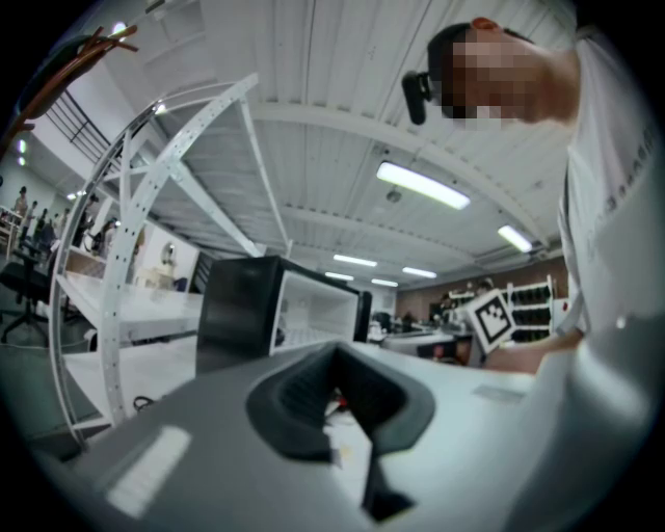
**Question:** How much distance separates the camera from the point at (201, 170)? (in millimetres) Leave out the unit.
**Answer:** 765

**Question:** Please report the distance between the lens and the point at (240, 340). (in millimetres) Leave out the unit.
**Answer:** 254

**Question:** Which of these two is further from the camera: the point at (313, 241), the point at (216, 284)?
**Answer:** point at (313, 241)

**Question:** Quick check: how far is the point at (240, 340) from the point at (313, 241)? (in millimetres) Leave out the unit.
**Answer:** 4245

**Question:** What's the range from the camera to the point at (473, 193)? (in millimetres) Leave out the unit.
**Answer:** 1687

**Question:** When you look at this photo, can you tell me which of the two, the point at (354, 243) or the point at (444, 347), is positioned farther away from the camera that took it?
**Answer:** point at (354, 243)

